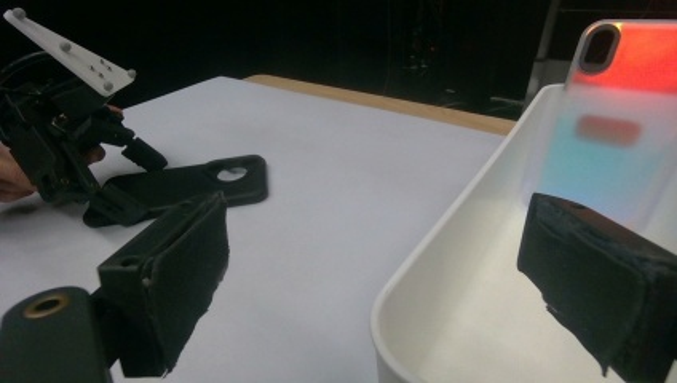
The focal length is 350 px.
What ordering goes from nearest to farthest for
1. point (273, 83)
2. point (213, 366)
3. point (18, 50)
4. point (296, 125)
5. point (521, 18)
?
point (213, 366) < point (296, 125) < point (273, 83) < point (18, 50) < point (521, 18)

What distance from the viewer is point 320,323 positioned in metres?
0.216

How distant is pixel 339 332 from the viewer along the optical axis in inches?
8.24

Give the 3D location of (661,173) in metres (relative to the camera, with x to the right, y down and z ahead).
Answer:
(0.231, -0.012, 0.246)

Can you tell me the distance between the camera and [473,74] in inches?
68.81

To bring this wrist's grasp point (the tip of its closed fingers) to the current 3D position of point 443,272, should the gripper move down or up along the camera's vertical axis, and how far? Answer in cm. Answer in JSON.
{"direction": "down", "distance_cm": 3.1}

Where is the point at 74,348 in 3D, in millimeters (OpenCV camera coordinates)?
(-38, 23, 50)

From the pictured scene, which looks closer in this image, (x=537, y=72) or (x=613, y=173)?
(x=613, y=173)

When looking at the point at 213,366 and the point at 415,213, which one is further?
the point at 415,213

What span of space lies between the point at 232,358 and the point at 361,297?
0.284 feet

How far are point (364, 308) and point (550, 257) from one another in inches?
6.08

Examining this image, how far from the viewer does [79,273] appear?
262 millimetres

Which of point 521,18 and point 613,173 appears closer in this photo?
point 613,173

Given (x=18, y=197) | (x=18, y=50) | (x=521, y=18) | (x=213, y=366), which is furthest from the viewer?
(x=521, y=18)

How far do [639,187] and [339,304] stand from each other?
0.782 ft

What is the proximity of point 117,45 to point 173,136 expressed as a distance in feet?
2.619

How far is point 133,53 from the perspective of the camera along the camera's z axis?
107.0cm

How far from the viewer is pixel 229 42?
140.2cm

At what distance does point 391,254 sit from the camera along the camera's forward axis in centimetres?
26.1

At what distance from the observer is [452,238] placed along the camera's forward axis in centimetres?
15.7

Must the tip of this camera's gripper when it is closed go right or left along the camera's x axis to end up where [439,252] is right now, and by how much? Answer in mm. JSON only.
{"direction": "right", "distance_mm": 35}

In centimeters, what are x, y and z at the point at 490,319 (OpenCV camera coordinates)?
(9.2, 7.7, 20.6)

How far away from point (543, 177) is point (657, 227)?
0.262 ft

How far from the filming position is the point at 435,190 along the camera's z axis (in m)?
0.324

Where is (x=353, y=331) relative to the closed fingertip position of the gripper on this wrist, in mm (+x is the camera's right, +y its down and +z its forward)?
(1, 79, 98)

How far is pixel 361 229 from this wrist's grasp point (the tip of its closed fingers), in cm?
17.6

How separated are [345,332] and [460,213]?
105 millimetres
